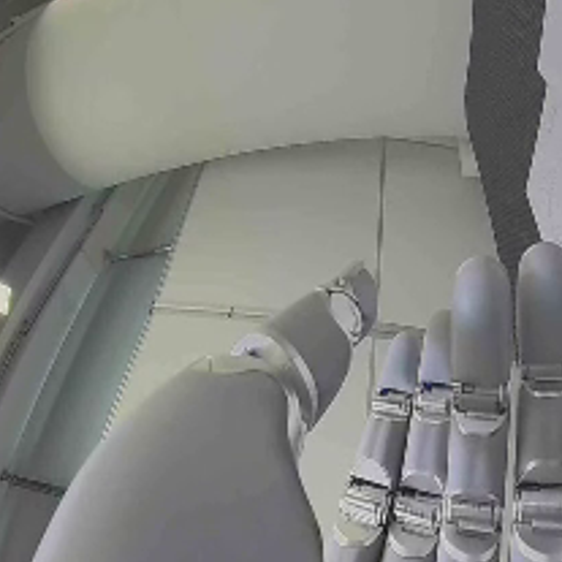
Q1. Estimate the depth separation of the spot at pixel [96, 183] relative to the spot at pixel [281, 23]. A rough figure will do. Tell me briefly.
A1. Estimated 2 ft.

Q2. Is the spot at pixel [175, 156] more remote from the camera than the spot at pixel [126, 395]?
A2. Yep.

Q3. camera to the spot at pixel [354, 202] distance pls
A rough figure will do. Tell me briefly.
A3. 5 ft.

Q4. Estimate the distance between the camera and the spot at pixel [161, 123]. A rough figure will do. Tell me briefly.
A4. It's about 4 ft away.

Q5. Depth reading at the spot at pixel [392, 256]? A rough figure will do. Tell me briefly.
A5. Maybe 4 ft.

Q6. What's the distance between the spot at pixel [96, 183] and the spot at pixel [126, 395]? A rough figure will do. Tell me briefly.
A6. About 3 ft.

